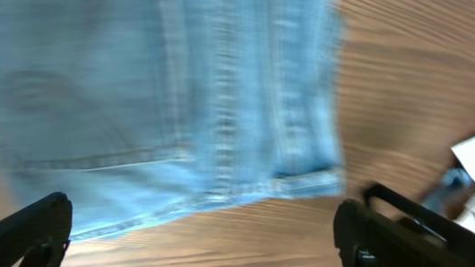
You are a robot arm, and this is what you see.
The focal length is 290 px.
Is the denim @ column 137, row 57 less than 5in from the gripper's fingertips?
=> No.
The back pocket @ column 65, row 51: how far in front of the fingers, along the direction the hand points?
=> About 0.142m.
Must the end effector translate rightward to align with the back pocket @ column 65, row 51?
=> No.
